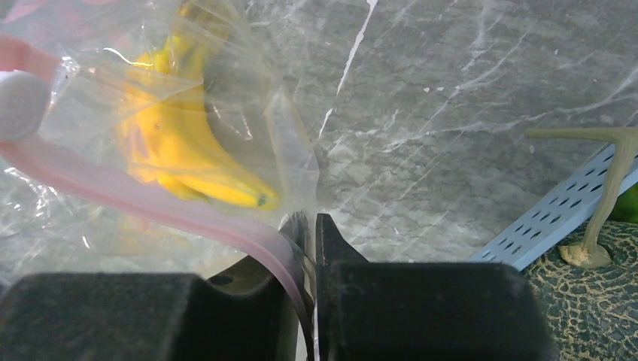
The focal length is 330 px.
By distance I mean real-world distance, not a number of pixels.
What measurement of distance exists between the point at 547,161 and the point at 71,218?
0.468m

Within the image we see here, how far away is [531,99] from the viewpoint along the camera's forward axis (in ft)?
0.823

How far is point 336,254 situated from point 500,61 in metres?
0.240

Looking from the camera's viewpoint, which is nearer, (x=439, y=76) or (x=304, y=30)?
(x=439, y=76)

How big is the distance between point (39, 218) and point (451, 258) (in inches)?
17.28

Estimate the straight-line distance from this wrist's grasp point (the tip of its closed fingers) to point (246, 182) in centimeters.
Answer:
16.0

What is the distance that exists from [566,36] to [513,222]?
146 millimetres

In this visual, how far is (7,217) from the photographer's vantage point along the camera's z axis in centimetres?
37.2

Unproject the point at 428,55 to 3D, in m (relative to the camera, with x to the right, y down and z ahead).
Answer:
(0.085, -0.101, 0.267)

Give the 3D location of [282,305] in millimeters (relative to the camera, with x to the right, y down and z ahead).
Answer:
(-12, 35, 89)

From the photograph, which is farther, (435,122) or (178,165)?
(178,165)

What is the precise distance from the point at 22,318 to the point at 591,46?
1.082 feet

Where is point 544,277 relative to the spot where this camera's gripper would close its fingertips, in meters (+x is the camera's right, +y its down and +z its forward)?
(0.123, 0.034, 0.024)

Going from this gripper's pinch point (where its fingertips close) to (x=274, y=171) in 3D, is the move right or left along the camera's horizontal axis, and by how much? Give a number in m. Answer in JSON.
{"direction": "left", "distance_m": 0.040}

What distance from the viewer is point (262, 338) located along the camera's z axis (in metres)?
0.064

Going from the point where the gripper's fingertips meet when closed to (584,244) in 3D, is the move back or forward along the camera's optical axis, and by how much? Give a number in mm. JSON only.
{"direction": "forward", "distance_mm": 23}

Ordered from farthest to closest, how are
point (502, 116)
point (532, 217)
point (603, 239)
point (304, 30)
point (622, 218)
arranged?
point (304, 30)
point (502, 116)
point (532, 217)
point (622, 218)
point (603, 239)

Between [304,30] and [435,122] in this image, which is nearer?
[435,122]

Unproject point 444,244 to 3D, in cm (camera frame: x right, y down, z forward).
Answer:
(9.8, 5.4, 26.8)

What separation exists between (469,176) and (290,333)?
209 millimetres

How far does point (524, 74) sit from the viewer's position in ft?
0.825

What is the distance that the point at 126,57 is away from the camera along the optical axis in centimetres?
32.0

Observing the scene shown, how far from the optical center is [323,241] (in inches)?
4.05

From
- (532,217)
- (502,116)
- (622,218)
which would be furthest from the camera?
(502,116)

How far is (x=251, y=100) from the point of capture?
0.301 metres

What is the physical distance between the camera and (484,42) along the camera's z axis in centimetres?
25.7

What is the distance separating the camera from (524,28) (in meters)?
0.250
